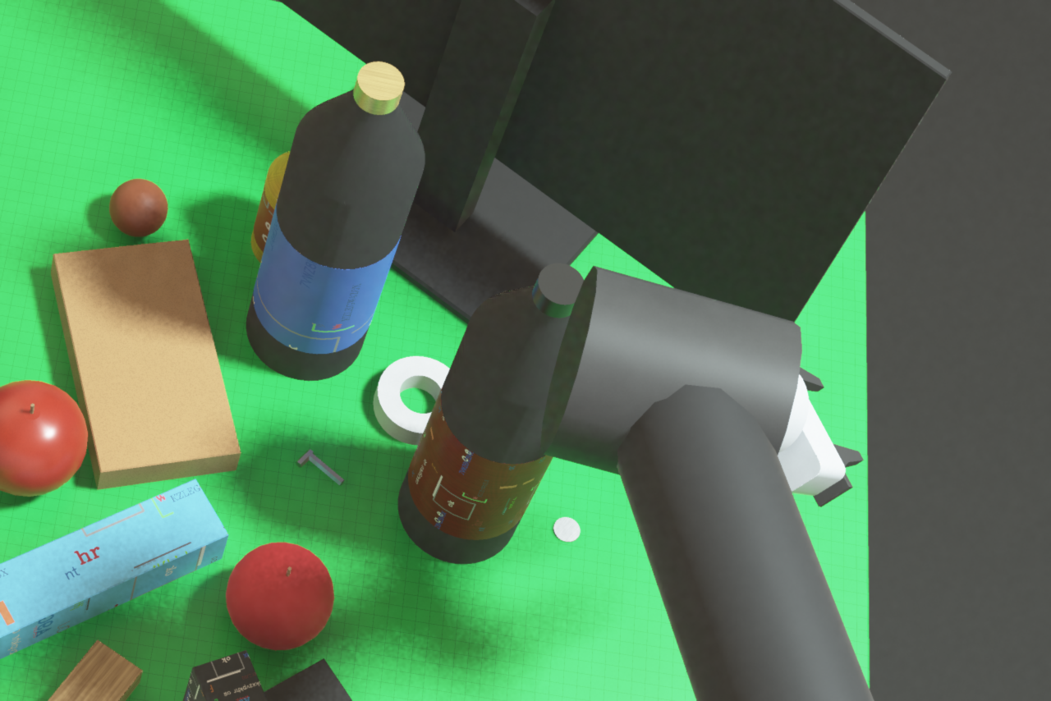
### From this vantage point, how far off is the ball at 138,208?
1.81 metres

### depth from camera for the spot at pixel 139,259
1.80 metres

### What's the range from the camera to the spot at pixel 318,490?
1.77 metres

